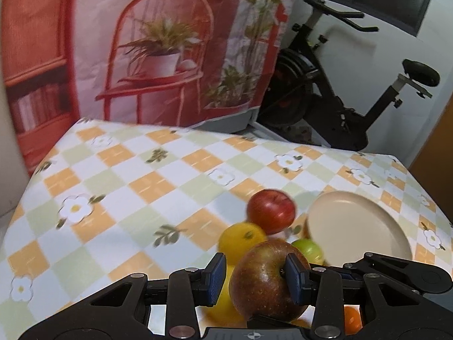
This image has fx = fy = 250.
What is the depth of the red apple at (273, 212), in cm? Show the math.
Physical size ≈ 6.1 cm
Edge pixels: (252, 196), (290, 224)
Apparent size = √((290 - 252)² + (224 - 196)²) = 47 px
Distance from the camera = focal length × physical size / apparent size = 250 × 6.1 / 47 = 32.4 cm
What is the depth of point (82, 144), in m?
0.38
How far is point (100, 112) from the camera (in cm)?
63.6
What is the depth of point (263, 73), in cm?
119.6
